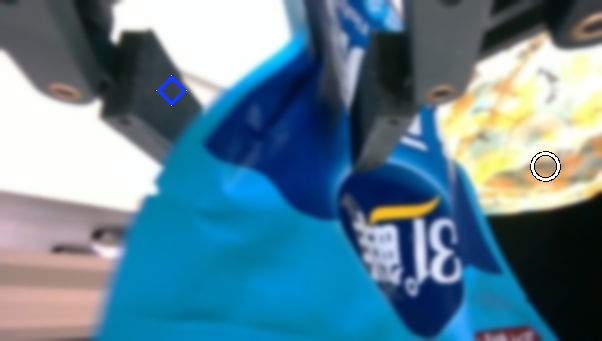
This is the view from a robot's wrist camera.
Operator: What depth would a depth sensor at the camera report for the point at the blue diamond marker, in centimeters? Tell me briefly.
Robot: 8.5 cm, roughly.
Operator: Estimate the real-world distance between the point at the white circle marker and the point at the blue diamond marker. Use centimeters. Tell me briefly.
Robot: Somewhere around 41.6 cm.
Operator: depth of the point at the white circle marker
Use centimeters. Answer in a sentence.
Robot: The depth is 35.3 cm.
